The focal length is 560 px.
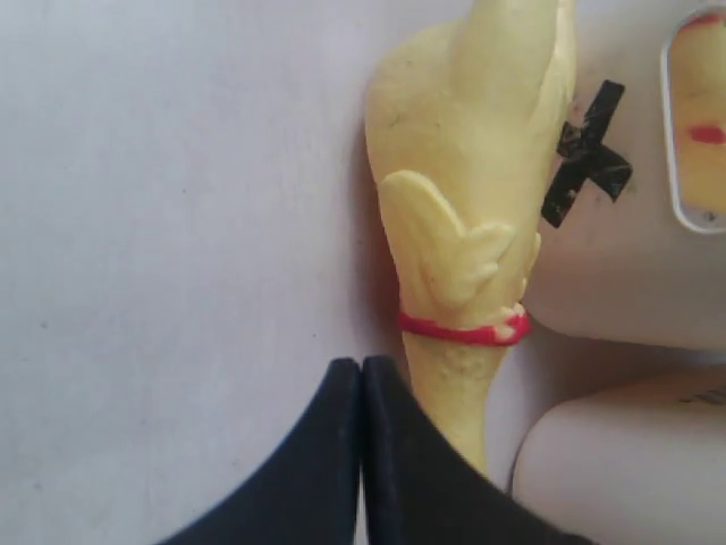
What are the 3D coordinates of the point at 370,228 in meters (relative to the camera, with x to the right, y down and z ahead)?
(0.004, -0.008, 0.235)

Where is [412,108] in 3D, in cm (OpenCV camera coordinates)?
(1.7, -4.6, 18.5)

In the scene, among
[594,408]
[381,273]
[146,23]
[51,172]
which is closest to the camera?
[51,172]

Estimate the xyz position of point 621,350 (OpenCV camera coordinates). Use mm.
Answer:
(148, 58, 321)

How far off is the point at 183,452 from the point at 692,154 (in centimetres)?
19.9

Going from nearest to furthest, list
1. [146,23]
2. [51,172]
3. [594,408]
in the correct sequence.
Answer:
[51,172], [146,23], [594,408]

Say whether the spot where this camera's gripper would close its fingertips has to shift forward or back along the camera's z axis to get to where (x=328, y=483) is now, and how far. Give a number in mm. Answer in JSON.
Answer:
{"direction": "back", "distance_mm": 49}

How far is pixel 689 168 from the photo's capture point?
0.20 m

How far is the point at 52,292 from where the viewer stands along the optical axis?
170mm

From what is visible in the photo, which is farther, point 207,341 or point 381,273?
point 381,273

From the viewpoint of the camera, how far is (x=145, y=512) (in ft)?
0.58

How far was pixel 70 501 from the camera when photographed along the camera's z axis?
6.58 inches

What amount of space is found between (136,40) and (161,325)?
0.10 m

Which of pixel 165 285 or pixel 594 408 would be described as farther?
pixel 594 408

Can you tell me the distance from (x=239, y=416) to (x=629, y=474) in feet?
0.49

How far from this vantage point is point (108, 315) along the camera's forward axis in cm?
17.8

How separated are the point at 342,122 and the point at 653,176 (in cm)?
12.1

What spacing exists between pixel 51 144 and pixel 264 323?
9.0 centimetres

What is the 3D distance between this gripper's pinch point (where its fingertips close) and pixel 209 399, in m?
0.09

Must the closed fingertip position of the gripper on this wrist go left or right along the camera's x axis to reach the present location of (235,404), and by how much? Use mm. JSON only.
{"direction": "left", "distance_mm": 44}

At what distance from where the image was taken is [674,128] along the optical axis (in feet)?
0.65

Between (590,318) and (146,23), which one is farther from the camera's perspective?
(590,318)

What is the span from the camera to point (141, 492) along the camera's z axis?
0.18 m

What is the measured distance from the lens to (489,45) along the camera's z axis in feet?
0.57

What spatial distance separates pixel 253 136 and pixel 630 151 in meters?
0.14

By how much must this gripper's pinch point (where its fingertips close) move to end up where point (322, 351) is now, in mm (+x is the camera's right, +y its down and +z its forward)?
(-14, 8, 97)

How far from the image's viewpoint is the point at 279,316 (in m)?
0.21
